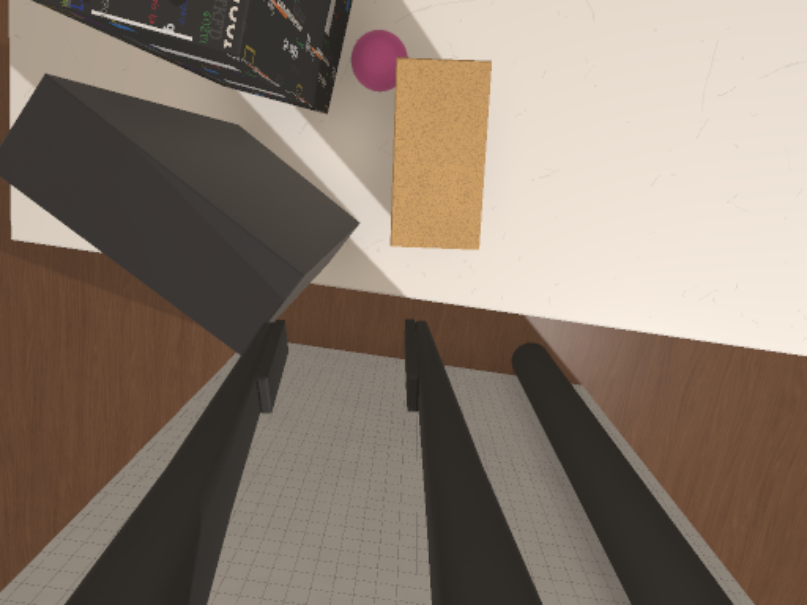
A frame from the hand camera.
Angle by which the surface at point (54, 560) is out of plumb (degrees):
0 degrees
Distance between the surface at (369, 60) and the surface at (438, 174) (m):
0.135 metres
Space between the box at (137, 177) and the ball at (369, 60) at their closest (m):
0.081 metres
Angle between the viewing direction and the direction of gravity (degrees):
13 degrees
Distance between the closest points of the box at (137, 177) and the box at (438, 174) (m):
0.030 metres
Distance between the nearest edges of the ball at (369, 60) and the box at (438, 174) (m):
0.005 metres
